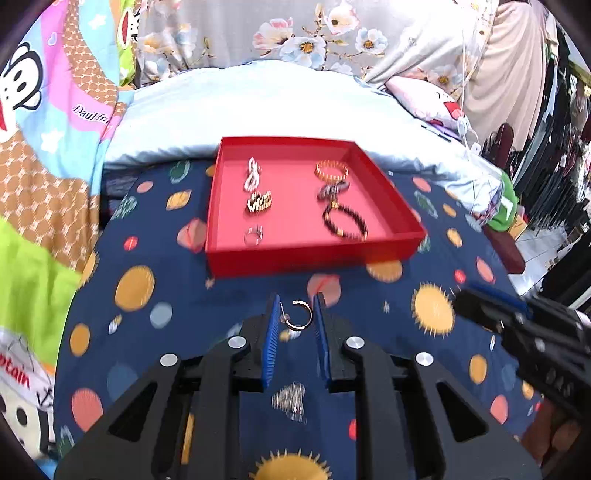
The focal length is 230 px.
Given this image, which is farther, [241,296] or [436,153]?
[436,153]

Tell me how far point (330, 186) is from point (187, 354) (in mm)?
278

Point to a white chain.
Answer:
(252, 174)

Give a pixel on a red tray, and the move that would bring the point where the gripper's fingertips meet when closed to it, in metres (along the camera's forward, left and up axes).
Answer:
(310, 255), offset (0.084, -0.014, 0.020)

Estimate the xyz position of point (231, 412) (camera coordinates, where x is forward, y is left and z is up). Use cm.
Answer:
(4.7, 1.8, -4.7)

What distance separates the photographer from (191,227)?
0.259 meters

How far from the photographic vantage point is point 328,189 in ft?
1.037

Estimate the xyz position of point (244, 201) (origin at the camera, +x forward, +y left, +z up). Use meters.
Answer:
(0.300, 0.069, 0.052)

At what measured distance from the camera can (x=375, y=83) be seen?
92.7 cm

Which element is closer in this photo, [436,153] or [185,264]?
[185,264]

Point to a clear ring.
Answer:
(253, 235)

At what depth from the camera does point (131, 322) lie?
16.8cm

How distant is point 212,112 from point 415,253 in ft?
1.599

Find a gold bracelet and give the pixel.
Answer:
(331, 170)

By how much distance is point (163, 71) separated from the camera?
0.723m

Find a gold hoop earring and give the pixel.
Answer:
(299, 314)

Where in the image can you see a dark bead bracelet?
(345, 222)

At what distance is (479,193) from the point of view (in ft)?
1.674

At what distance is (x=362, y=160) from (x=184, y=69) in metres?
1.017

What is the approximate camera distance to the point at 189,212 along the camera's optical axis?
0.903 feet

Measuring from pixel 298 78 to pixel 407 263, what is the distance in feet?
2.954

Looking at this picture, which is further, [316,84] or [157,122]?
[316,84]

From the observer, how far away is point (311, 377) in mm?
168
